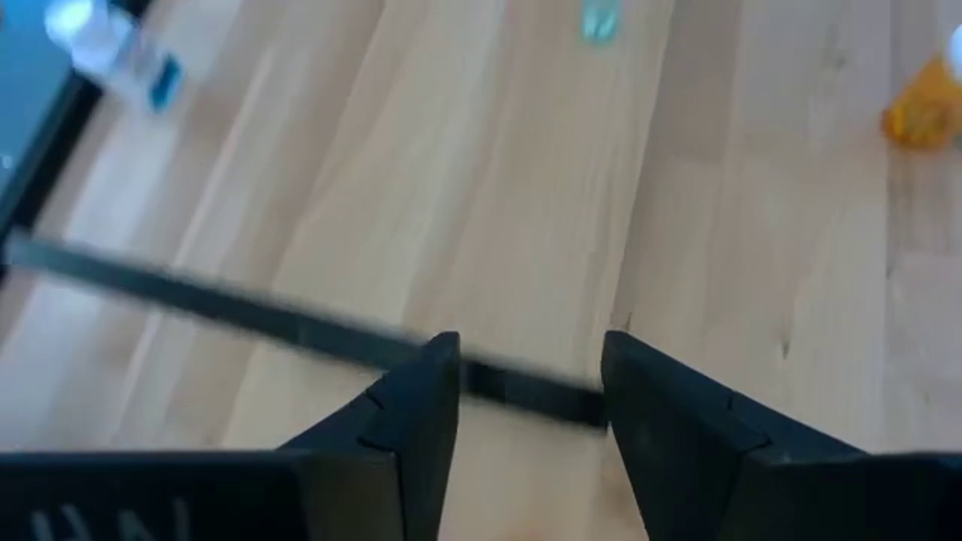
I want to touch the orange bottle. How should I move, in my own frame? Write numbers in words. Right: twenty-four centimetres; up: five centimetres; forward: twenty centimetres.
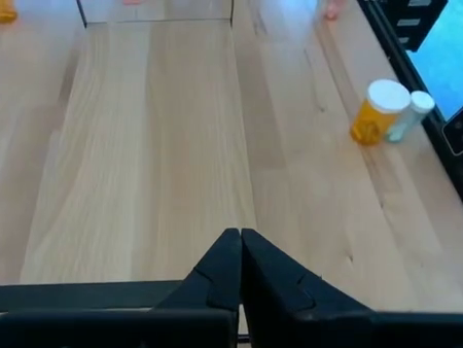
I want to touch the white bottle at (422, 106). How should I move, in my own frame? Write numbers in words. Right: twenty-two centimetres; up: two centimetres; forward: twenty-seven centimetres.
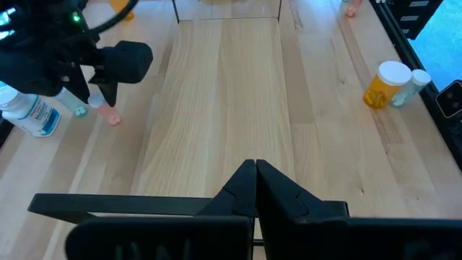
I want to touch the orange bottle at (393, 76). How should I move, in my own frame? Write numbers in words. Right: twenty-two centimetres; up: two centimetres; forward: twenty-five centimetres.
